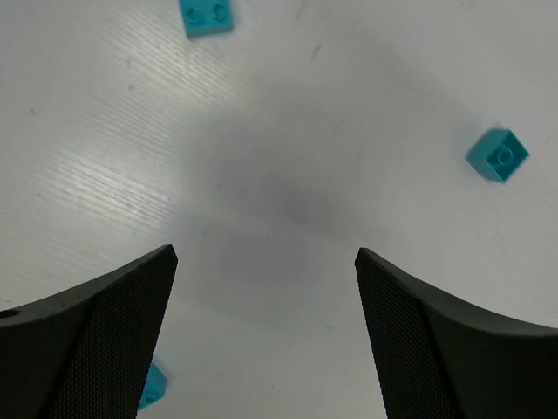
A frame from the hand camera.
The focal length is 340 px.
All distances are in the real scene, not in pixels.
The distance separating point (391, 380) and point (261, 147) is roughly 18.6 centimeters.
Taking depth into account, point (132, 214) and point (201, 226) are 5.1 centimeters apart.
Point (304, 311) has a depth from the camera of 29.9 centimeters.
